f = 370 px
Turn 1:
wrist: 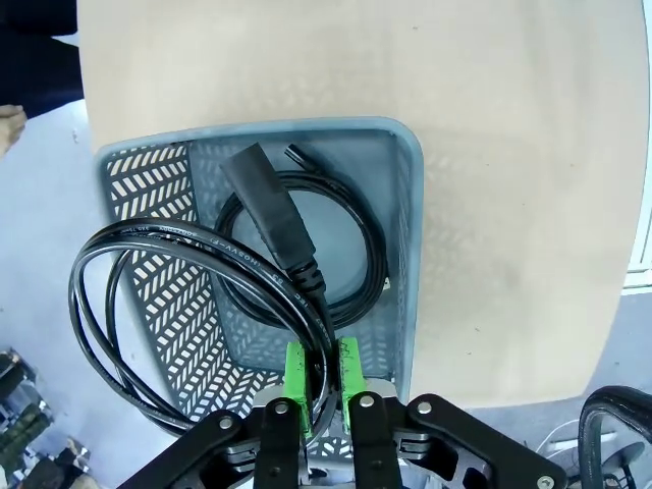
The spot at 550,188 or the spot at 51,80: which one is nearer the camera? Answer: The spot at 550,188
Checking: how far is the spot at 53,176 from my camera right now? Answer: 1376 mm
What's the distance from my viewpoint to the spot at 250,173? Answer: 118 mm
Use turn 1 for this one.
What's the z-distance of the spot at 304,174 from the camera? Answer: 311 mm
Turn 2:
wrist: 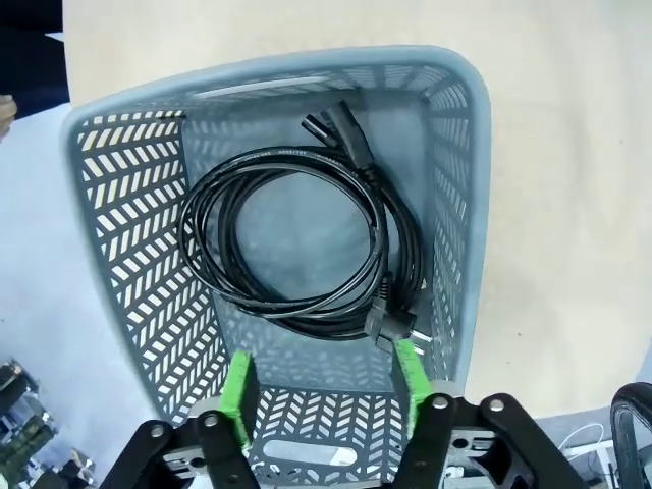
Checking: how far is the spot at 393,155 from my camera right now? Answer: 259 mm
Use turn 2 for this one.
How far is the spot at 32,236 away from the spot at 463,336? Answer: 2159 mm
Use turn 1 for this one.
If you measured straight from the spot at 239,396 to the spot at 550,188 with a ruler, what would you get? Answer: 392 mm
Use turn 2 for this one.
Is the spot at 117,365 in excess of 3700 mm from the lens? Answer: No
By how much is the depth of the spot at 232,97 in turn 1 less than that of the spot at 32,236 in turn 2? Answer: 1210 mm
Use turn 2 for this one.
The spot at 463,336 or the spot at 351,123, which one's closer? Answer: The spot at 463,336
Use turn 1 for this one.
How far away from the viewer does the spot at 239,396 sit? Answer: 394 mm
